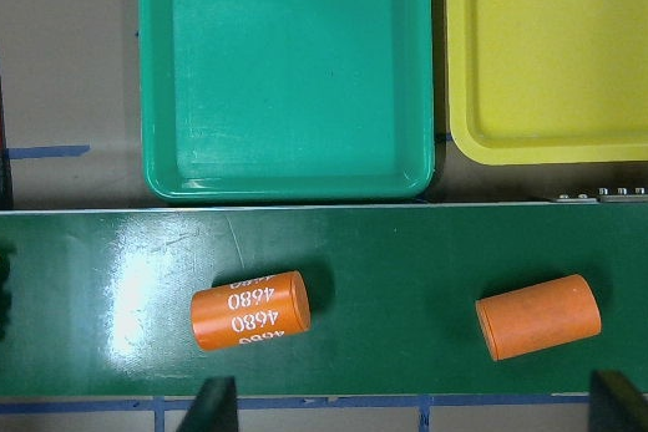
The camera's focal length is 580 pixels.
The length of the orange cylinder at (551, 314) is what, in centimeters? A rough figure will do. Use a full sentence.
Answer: The longest measurement of the orange cylinder at (551, 314) is around 9 cm.
